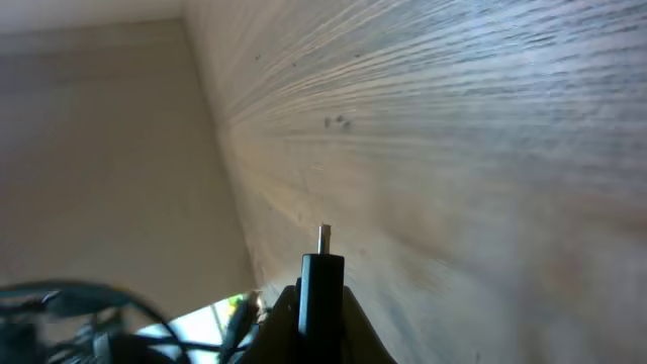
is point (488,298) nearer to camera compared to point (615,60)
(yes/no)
no

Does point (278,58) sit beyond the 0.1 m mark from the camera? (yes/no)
yes

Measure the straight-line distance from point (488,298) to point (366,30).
0.130 m

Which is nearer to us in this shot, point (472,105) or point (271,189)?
point (472,105)

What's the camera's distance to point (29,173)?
0.731 m

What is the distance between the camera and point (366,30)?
0.155 m

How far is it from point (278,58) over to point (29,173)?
0.777 m

